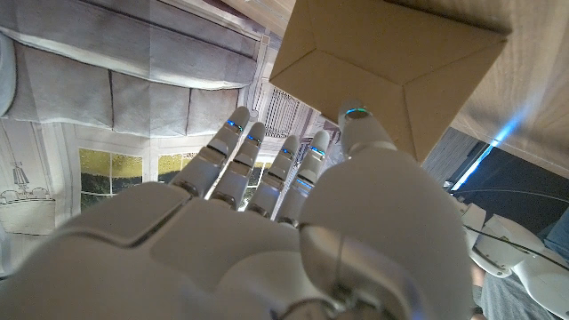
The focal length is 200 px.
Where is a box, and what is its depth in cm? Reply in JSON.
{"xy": [370, 50], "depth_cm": 14.7}
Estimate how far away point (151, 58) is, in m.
0.50
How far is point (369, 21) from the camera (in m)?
0.14
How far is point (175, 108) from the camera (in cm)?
58.0
